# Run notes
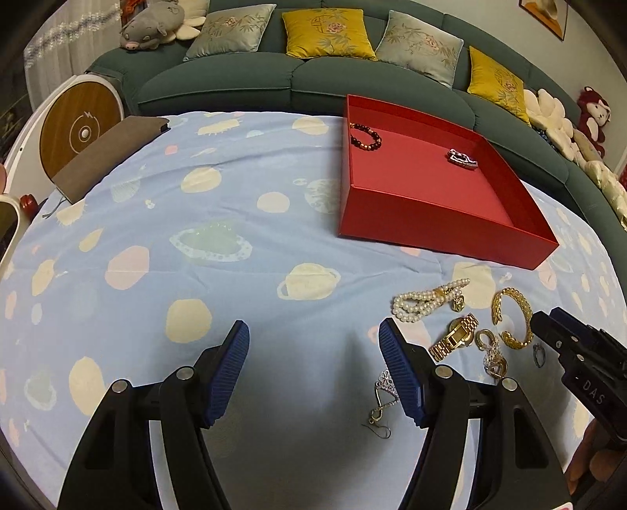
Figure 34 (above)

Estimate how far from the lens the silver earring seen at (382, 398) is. 12.7 cm.
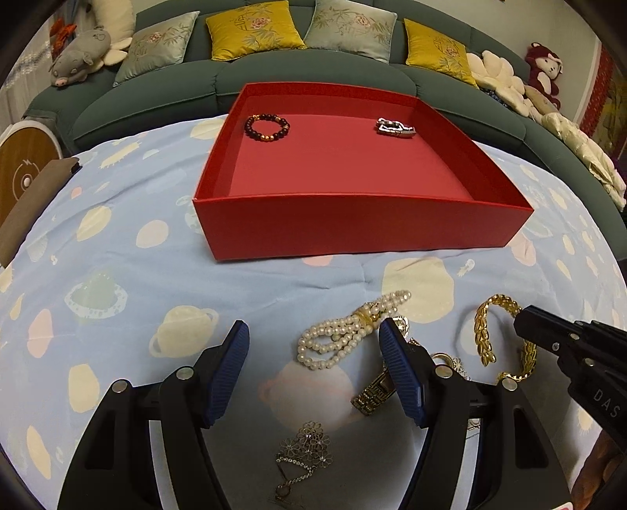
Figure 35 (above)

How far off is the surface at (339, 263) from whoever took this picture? 14.8 cm.
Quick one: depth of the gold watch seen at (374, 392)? 10.4 cm.
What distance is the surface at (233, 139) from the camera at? 18.6 cm.
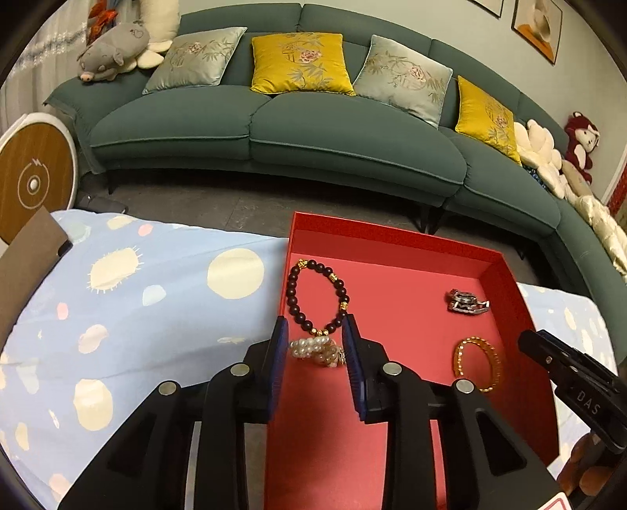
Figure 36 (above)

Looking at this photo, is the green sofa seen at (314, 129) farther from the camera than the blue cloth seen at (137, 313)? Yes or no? Yes.
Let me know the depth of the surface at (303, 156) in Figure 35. 21.6 cm.
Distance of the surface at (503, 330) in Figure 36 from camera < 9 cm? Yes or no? No.
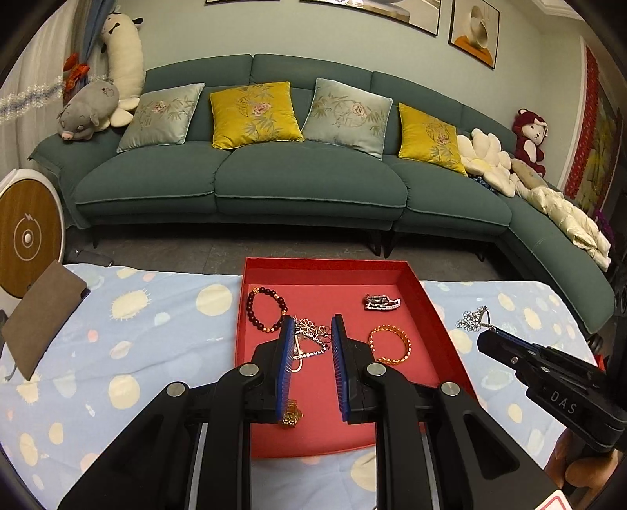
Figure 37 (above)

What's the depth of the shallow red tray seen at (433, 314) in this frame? 28.1 cm.
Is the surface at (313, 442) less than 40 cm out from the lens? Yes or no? Yes.
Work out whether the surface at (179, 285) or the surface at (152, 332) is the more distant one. The surface at (179, 285).
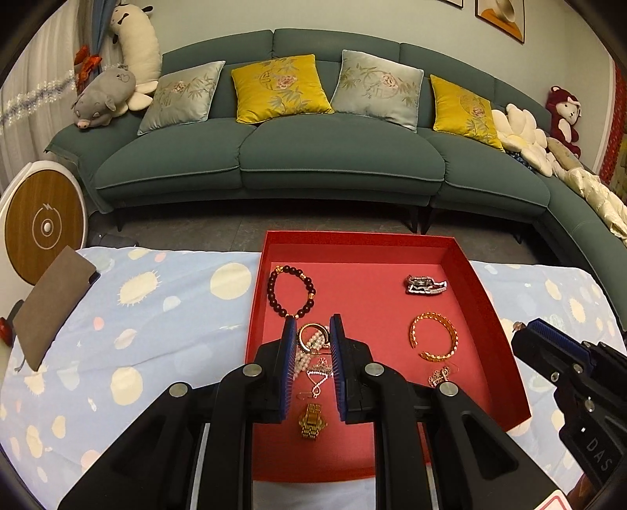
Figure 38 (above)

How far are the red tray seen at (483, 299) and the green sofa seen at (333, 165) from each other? 60.8 cm.
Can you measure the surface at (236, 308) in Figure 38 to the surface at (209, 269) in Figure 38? 7.2 cm.
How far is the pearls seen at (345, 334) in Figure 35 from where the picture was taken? 11.9 cm.
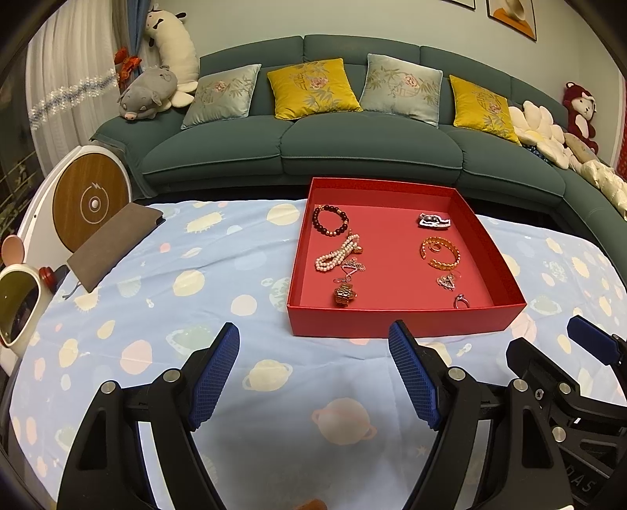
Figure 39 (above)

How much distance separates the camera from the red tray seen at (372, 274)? 27.8 cm.
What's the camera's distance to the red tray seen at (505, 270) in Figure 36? 21.0 cm.
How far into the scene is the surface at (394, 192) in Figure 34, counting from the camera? 23.3 cm.
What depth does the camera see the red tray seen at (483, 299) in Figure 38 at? 21.6 cm.
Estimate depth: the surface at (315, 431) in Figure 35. 9.5 cm.
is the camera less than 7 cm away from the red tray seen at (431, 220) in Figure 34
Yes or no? No.
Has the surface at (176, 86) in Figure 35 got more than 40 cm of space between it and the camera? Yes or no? Yes.
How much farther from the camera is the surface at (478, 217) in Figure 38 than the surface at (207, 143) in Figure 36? 51.9 cm.
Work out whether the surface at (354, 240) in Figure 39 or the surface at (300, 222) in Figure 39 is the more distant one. The surface at (300, 222) in Figure 39.
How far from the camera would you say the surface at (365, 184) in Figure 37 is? 81.9 cm.
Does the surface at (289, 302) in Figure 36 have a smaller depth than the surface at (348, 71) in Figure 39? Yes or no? Yes.
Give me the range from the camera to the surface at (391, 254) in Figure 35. 15.5 cm.
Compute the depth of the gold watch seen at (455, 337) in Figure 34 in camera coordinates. 14.4 cm.
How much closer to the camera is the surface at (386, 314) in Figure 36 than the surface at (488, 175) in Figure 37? 84.7 cm.
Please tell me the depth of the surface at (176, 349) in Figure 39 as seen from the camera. 21.0 cm.
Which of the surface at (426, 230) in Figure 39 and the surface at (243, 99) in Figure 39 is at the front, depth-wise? The surface at (426, 230) in Figure 39.
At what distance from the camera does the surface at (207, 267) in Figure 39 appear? 29.3 cm.
